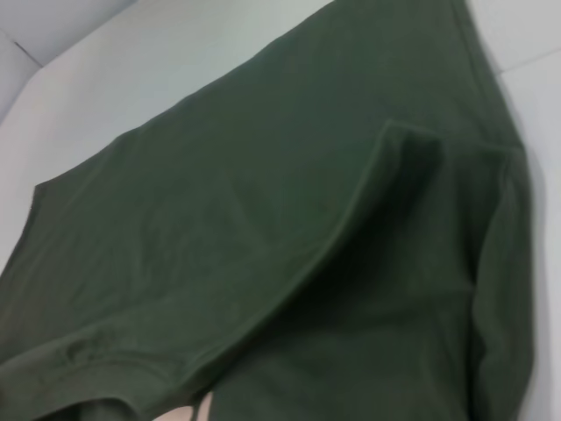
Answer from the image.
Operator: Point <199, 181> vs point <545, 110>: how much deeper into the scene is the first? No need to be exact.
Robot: 17 centimetres.
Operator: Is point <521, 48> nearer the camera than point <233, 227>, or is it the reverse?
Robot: Point <521, 48>.
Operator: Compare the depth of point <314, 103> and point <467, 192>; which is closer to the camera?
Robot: Point <467, 192>.
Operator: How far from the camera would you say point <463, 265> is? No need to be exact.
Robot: 25 centimetres.
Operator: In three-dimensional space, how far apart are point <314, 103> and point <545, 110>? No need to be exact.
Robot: 18 centimetres.
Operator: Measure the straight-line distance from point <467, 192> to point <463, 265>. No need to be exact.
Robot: 4 centimetres.
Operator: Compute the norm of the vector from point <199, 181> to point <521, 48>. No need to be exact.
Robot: 26 centimetres.
